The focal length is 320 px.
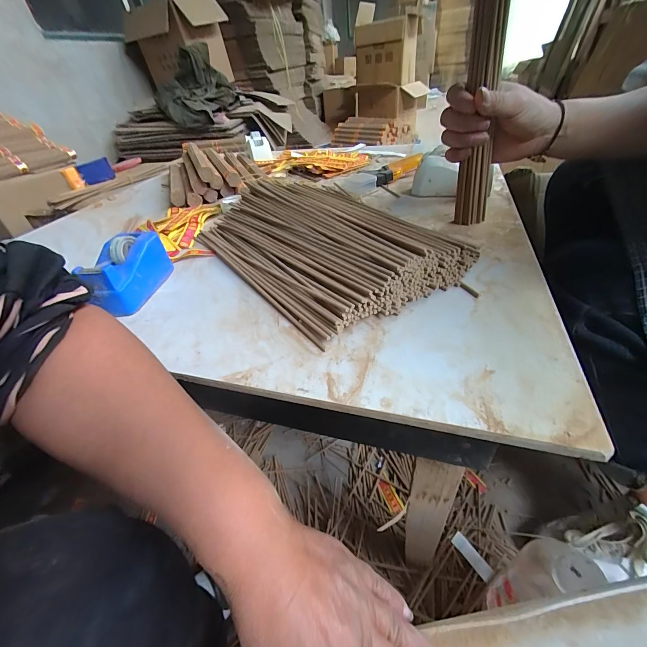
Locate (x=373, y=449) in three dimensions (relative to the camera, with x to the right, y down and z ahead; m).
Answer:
(0.102, 0.258, 0.647)

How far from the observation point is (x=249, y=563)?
0.174 meters

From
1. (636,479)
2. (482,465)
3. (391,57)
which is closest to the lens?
(482,465)

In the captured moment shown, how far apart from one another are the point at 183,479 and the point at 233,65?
2.587 meters

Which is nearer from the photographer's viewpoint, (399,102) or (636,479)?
(636,479)

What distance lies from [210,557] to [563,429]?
21.5cm

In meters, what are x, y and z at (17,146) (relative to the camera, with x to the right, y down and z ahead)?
(-0.976, -0.563, 1.012)

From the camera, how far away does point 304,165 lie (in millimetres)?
656

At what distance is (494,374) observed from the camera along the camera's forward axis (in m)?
0.226

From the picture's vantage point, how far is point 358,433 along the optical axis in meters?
0.294

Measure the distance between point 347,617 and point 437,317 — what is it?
218 mm

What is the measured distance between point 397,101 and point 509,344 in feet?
9.137

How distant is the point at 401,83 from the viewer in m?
2.213

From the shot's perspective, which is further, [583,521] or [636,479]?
[583,521]

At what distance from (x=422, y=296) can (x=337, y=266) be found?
86 millimetres

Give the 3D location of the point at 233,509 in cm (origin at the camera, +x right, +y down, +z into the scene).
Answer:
(-5.2, 10.7, 18.3)

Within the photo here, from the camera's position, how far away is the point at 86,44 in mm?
1718

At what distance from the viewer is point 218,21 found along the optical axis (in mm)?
1850

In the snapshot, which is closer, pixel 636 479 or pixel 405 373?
pixel 405 373

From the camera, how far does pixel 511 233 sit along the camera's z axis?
382 mm

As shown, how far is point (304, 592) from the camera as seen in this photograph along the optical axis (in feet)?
0.598

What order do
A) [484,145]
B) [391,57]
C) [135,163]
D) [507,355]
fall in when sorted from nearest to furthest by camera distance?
[507,355] < [484,145] < [135,163] < [391,57]

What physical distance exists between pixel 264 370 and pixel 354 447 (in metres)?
0.473
